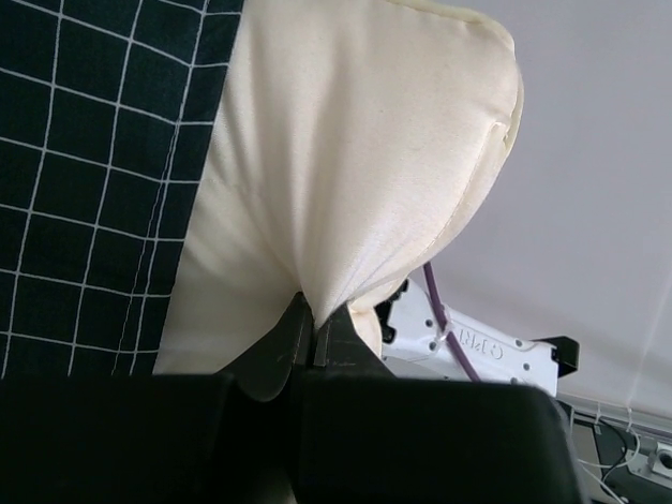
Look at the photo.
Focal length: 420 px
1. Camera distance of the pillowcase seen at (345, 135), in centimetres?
15.2 cm
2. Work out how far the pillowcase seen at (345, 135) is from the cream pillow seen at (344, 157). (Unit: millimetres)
9 mm
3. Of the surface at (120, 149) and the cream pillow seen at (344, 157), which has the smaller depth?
the cream pillow seen at (344, 157)
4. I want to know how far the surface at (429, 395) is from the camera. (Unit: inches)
1.3 in
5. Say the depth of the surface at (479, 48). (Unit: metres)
0.153 m
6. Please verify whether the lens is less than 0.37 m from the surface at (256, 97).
yes
